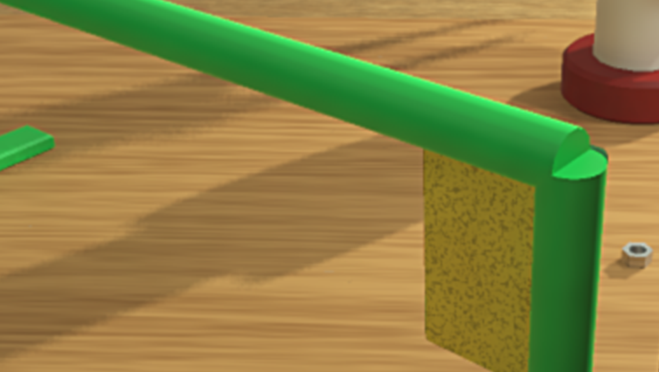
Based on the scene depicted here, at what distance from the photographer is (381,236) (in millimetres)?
735

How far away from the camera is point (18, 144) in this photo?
854mm

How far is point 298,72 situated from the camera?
0.515m

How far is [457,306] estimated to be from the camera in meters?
0.516

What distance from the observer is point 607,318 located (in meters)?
0.642

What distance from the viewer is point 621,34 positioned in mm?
852
